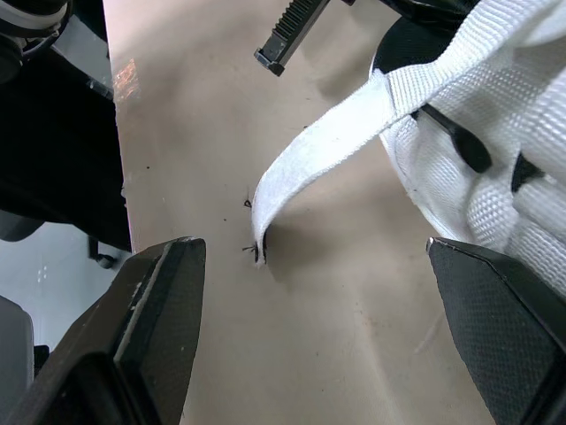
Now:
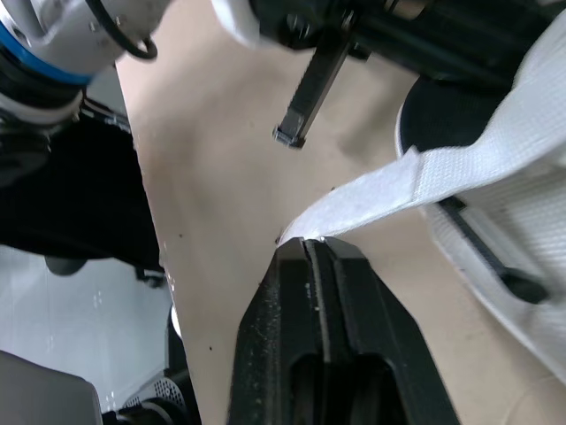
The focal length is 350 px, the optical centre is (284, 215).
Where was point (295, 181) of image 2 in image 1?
[272, 120]
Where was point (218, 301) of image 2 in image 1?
[179, 229]
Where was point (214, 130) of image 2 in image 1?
[197, 72]
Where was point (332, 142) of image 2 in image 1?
[311, 87]
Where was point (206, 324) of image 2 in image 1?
hidden
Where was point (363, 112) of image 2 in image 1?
[344, 61]
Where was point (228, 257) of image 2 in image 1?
[195, 188]
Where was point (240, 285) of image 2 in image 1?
[204, 214]
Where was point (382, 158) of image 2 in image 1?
hidden
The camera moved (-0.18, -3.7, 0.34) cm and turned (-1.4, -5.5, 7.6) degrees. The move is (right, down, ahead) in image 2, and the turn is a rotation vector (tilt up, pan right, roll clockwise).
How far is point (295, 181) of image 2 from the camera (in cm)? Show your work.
In image 1: (272, 120)
Lens distortion: small
Corrected for the turn = (272, 120) rotated by (1.4, 5.5, -7.6) degrees = (292, 111)
Shift in y = 111 - 181 = -70 px
Pixels from centre = 111 - 215 = -104 px
Depth = (focal length * move down - pixels from centre * move ahead) / shift = (350 * (-3.7) - (-104) * 0.34) / (-70) = (-1295 - (-35.36)) / (-70) = -1259.64 / (-70) = 18.0 cm
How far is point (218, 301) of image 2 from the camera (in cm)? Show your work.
In image 1: (179, 229)
Lens distortion: small
Corrected for the turn = (179, 229) rotated by (1.4, 5.5, -7.6) degrees = (217, 231)
Shift in y = 231 - 301 = -70 px
Pixels from centre = 231 - 215 = 16 px
Depth = (focal length * move down - pixels from centre * move ahead) / shift = (350 * (-3.7) - 16 * 0.34) / (-70) = (-1295 - 5.44) / (-70) = -1300.44 / (-70) = 18.6 cm
